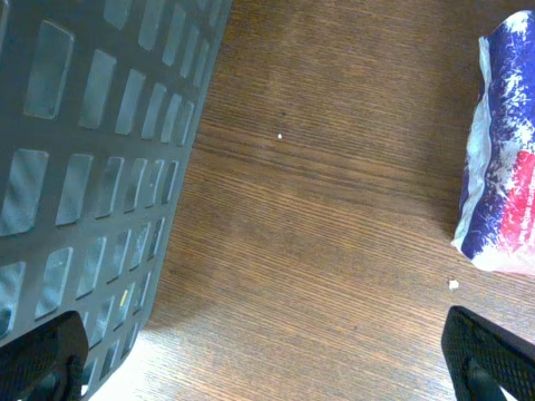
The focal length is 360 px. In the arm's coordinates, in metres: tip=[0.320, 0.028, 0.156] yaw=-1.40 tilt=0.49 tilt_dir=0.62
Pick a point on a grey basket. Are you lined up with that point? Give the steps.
Grey basket: pixel (59, 85)
Going straight down, the gripper lands at: (319, 245)
Offset right in the picture ≈ -0.067 m
Offset up in the picture ≈ 0.069 m
Picture right, in the arm's axes = (cos(yaw), sin(yaw)) = (cos(-1.40), sin(-1.40)) = (0.170, -0.985)
Picture up, in the arm's axes = (-sin(yaw), cos(yaw)) = (0.985, 0.170)
Move = offset right · picture right + offset up · picture up = -0.067 · (0.170, -0.985) + 0.069 · (0.985, 0.170) = (0.057, 0.078) m
Target = tip + move = (0.320, 0.028) + (0.057, 0.078) = (0.377, 0.106) m
Distance to move = √(0.057² + 0.078²) = 0.097 m
Lined up (within 0.02 m)? 0.097 ≥ 0.02, so no
